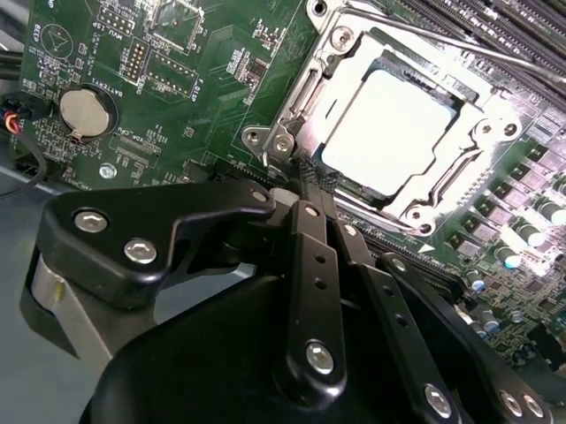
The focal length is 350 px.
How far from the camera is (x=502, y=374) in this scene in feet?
0.270

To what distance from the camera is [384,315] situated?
8.1 centimetres

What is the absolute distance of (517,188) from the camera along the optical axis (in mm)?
157

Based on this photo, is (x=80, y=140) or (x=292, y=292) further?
(x=80, y=140)

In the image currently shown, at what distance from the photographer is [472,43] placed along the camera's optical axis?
0.429 feet

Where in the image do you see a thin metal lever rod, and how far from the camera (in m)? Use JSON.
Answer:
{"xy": [484, 53], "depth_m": 0.132}

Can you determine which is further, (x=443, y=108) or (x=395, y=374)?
(x=443, y=108)

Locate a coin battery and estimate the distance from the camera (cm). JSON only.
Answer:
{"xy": [87, 111], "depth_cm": 14.3}

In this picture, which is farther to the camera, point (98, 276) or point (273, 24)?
point (273, 24)

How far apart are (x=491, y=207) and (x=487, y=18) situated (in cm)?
7.9

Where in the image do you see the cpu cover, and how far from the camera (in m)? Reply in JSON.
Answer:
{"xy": [485, 132], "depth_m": 0.142}

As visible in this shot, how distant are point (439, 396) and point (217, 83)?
0.128 m

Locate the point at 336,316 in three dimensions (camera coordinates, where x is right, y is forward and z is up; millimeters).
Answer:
(12, 74, -23)

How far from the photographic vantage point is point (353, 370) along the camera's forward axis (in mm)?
72

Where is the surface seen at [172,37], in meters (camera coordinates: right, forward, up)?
(-0.042, 0.135, 0.067)

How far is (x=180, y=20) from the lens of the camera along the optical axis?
5.18 inches

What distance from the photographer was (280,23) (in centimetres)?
13.1

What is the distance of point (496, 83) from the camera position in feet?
0.452

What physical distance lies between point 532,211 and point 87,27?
0.687 feet
